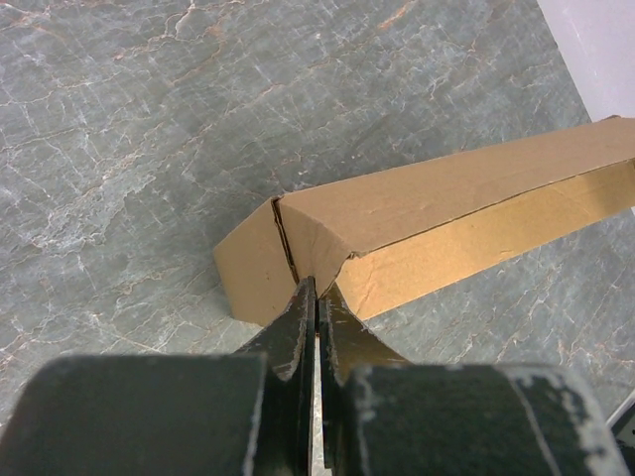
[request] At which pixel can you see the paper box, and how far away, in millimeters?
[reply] x=447, y=198, 175 mm
